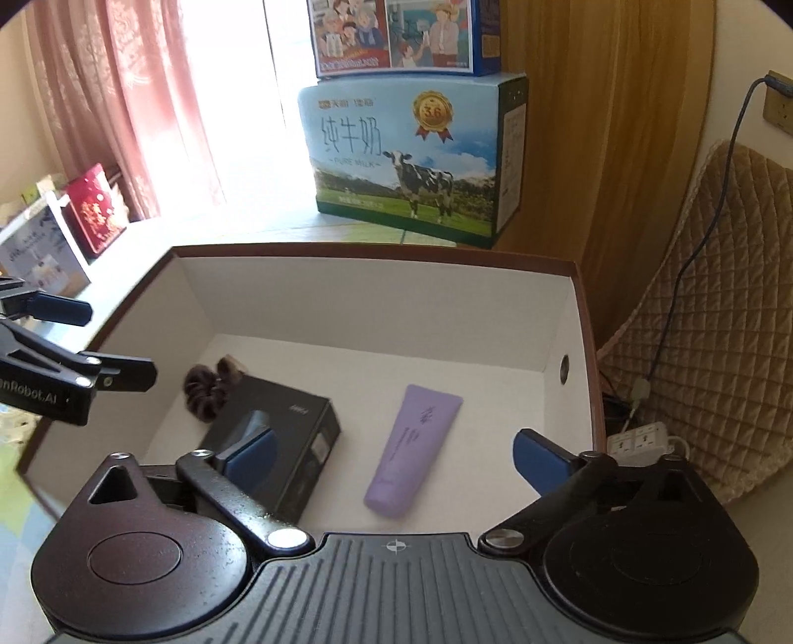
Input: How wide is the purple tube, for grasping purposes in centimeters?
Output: 3.6 cm
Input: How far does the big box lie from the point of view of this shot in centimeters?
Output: 25.0 cm
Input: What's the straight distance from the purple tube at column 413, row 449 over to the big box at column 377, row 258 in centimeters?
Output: 13.2 cm
